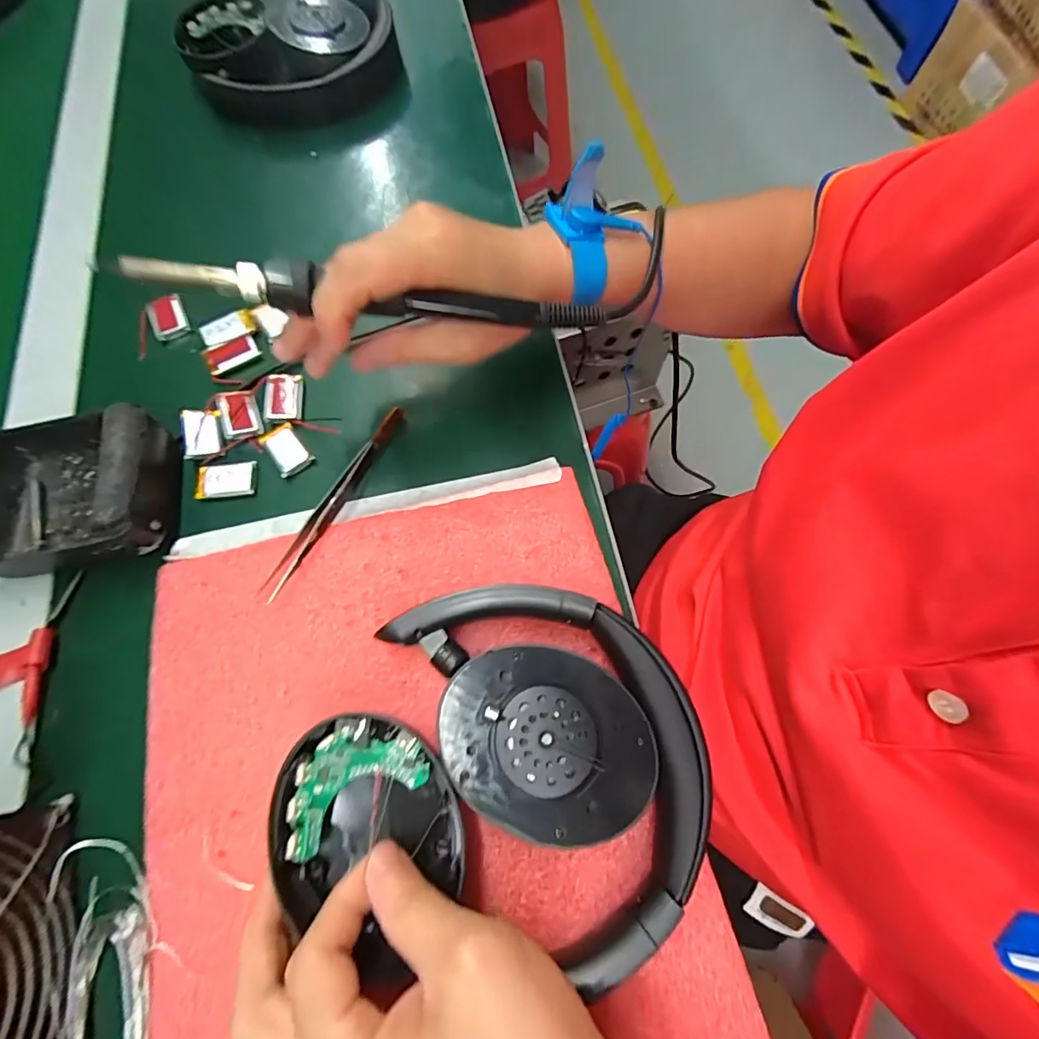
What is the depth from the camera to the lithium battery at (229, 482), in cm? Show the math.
Opposite edges: (196, 484), (255, 479)
Physical span across the line of sight ≈ 3.4 cm
Span in pixels = √((255 - 196)² + (484 - 479)²) = 59 px
Focal length ≈ 510 px
Distance from the camera = focal length × physical span / span in pixels = 510 × 3.4 / 59 = 29.4 cm
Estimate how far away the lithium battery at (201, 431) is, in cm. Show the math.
Opposite edges: (199, 410), (199, 459)
Physical span across the line of sight ≈ 2.8 cm
Span in pixels = 459 - 410 = 49 px
Distance from the camera = focal length × physical span / span in pixels = 510 × 2.8 / 49 = 29.1 cm
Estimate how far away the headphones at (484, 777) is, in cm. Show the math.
Opposite edges: (414, 606), (634, 974)
Physical span across the line of sight ≈ 18.4 cm
Span in pixels = √((634 - 414)² + (974 - 606)²) = 429 px
Distance from the camera = focal length × physical span / span in pixels = 510 × 18.4 / 429 = 21.9 cm
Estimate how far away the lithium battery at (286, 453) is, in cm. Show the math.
Opposite edges: (273, 429), (300, 472)
Physical span across the line of sight ≈ 2.9 cm
Span in pixels = √((300 - 273)² + (472 - 429)²) = 51 px
Distance from the camera = focal length × physical span / span in pixels = 510 × 2.9 / 51 = 29.0 cm
